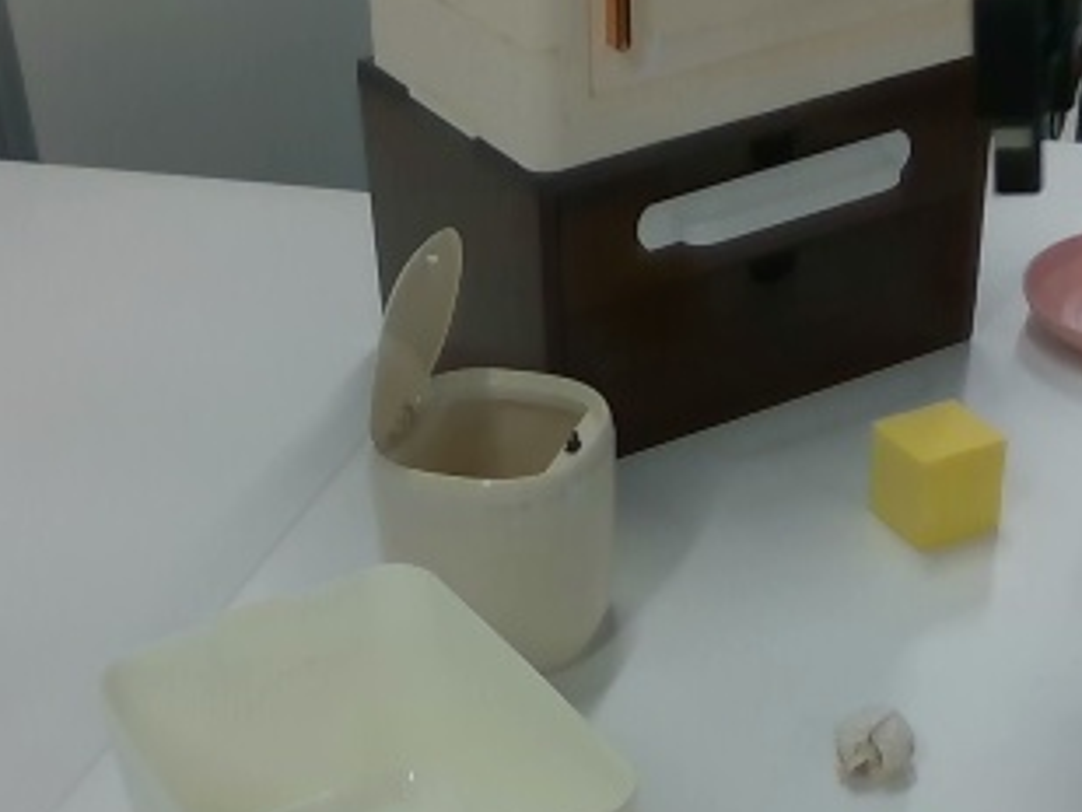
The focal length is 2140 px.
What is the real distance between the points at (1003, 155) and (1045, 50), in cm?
4.7
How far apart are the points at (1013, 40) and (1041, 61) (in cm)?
3.4
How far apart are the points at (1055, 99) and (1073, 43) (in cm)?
2.9
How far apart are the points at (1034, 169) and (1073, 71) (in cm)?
9.0
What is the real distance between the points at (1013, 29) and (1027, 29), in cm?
0.6
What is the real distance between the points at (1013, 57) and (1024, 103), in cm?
2.0
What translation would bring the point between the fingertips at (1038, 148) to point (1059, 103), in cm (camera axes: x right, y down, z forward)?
1.7, -2.9, 2.7
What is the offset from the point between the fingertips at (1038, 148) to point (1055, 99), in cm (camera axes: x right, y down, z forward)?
1.5, -3.0, 2.6
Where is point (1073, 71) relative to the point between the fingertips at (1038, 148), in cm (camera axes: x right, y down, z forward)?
2.0, -4.0, 1.5
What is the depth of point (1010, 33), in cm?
89.7
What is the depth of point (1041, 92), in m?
0.923
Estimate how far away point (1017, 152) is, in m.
0.941
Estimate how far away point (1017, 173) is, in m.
0.949
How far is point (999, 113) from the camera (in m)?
0.915
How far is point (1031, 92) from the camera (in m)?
0.904
